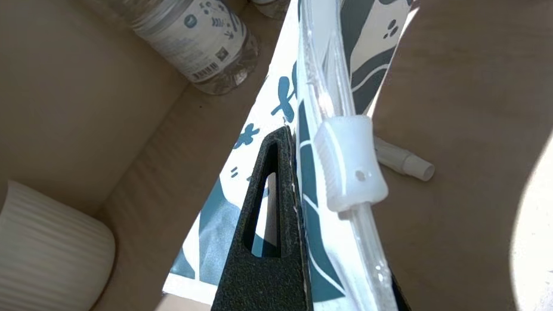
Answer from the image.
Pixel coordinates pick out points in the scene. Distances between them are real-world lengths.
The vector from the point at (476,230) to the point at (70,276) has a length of 0.268 metres.
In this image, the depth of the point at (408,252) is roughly 0.189 metres.
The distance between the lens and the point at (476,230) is 0.178 metres.
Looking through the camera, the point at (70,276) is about 0.278 metres away.
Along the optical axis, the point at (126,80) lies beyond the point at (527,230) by 0.184 metres.
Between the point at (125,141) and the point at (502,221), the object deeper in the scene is the point at (125,141).
